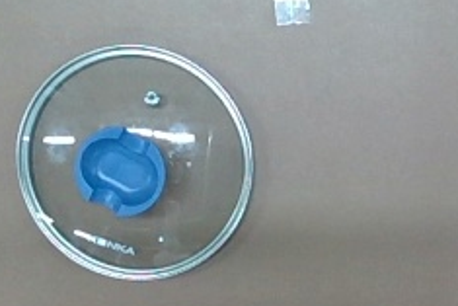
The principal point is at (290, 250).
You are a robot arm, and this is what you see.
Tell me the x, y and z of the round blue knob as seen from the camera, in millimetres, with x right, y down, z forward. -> [-112, -51, 500]
